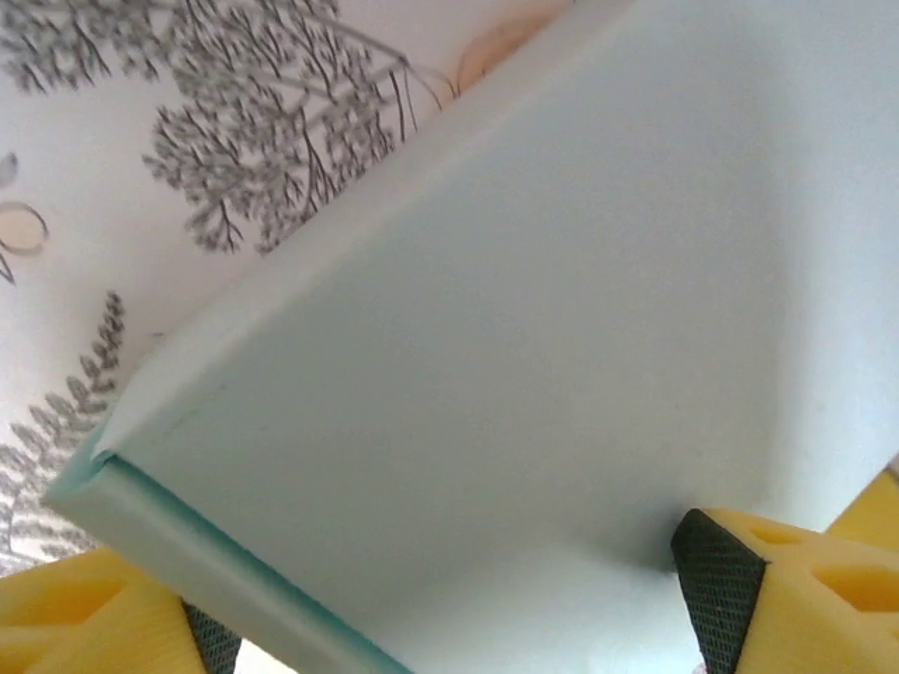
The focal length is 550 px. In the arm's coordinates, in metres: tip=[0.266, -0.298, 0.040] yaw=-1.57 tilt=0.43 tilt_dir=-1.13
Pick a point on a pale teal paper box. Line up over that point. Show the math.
Pale teal paper box: pixel (534, 323)
Spot straight below the gripper: (464, 538)
Offset right in the image: about 0.004 m
Offset up in the image: about 0.041 m
Image right, in the arm's axes = (cos(yaw), sin(yaw)) = (cos(-1.57), sin(-1.57)) = (0.001, -1.000)
Image up, in the arm's axes = (-sin(yaw), cos(yaw)) = (1.000, 0.001)
Move = offset right * image right + offset up * image up = 0.004 * (0.001, -1.000) + 0.041 * (1.000, 0.001) = (0.041, -0.004) m
Target = tip + move = (0.266, -0.298) + (0.041, -0.004) = (0.307, -0.302) m
Distance to move = sqrt(0.041^2 + (-0.004)^2) = 0.041 m
Already lined up (within 0.02 m)? 0.041 >= 0.02, so no
